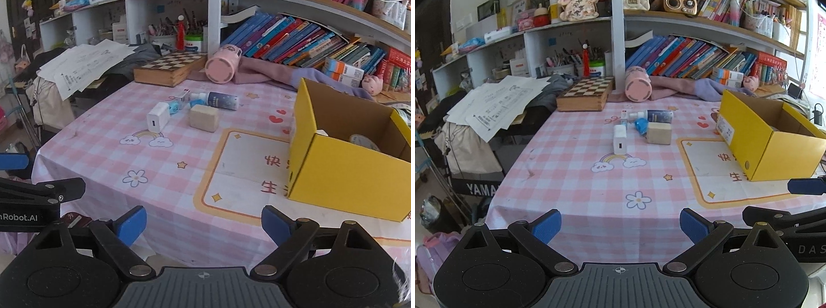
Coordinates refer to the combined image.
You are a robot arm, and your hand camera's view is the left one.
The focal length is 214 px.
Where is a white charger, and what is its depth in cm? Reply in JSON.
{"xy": [158, 117], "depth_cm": 39.3}
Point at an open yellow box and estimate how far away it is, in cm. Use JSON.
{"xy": [349, 153], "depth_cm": 21.3}
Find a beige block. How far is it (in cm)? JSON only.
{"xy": [204, 118], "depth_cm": 40.8}
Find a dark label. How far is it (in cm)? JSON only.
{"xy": [219, 101], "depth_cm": 48.2}
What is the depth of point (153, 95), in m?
0.558
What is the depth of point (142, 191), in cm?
30.4
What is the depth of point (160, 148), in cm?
38.3
